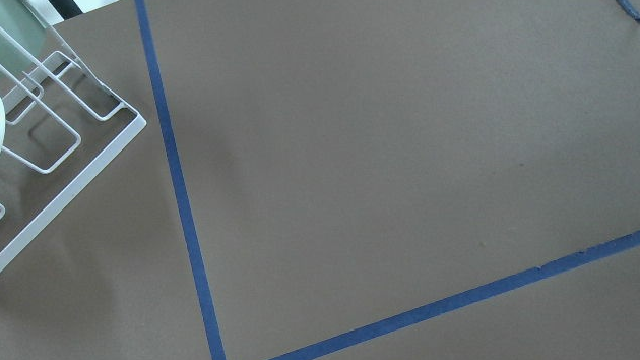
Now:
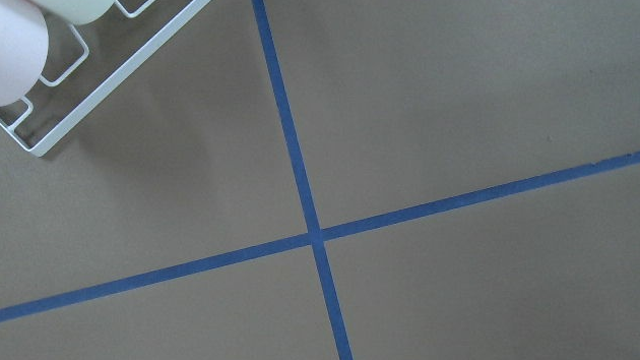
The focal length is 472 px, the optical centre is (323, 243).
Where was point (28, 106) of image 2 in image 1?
out of view
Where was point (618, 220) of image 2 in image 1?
[579, 332]
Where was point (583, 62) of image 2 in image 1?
[511, 157]
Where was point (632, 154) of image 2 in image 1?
[584, 251]
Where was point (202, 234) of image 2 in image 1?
out of view
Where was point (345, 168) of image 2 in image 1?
[256, 300]
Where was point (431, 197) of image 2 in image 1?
[351, 325]
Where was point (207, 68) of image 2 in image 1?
[119, 211]
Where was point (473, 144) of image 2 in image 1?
[396, 260]
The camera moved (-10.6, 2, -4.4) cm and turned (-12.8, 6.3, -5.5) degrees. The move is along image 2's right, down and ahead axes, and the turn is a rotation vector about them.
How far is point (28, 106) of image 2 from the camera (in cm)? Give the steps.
In image 1: out of view, so can't triangulate
Estimated depth: about 38.5 cm
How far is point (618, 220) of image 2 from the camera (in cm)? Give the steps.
In image 1: (579, 332)
Lens distortion: small
With the camera's turn undone = (579, 332) rotated by (12.8, -6.3, 5.5) degrees = (507, 244)
Disparity in x = 507 - 618 = -111 px
Pixels from centre = 507 - 323 = 184 px
Depth = (focal length * move right - pixels from centre * move ahead) / disparity = (472 * (-10.6) - 184 * (-4.4)) / (-111) = (-5003.2 - (-809.6)) / (-111) = -4193.6 / (-111) = 37.8 cm
